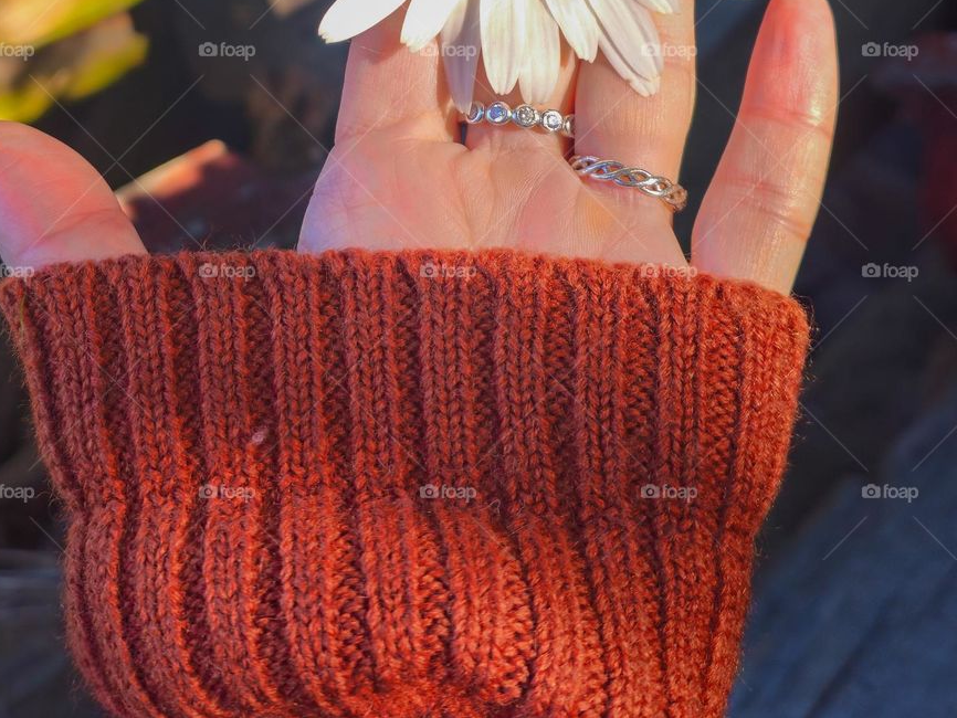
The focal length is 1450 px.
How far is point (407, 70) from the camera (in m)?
0.233
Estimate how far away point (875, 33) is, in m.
0.300
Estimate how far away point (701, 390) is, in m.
0.209
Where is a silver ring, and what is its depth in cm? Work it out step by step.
Location: (631, 180)
Edges: (572, 159), (687, 199)
Size in pixels = √((687 − 572)² + (199 − 159)²) = 122 px
Real size ≈ 2.0 cm
Depth = focal length × real size / size in pixels = 1450 × 2.0 / 122 = 23.8 cm
